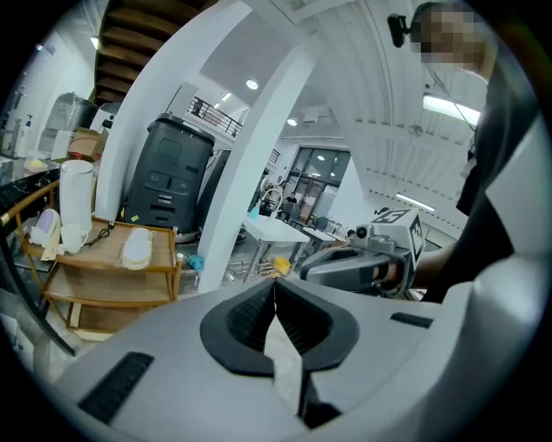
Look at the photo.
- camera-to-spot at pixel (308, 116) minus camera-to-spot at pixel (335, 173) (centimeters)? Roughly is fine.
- approx. -121 centimetres
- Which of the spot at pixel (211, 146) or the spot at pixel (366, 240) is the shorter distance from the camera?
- the spot at pixel (366, 240)
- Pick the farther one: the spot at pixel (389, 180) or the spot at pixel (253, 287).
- the spot at pixel (389, 180)
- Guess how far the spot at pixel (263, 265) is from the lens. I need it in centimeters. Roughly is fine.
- approx. 149 centimetres
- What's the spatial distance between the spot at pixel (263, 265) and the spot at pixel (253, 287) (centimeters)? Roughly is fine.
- approx. 150 centimetres
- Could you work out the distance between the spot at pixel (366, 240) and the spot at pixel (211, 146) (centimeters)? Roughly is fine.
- approx. 127 centimetres
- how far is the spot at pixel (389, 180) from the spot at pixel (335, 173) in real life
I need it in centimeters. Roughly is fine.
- approx. 299 centimetres
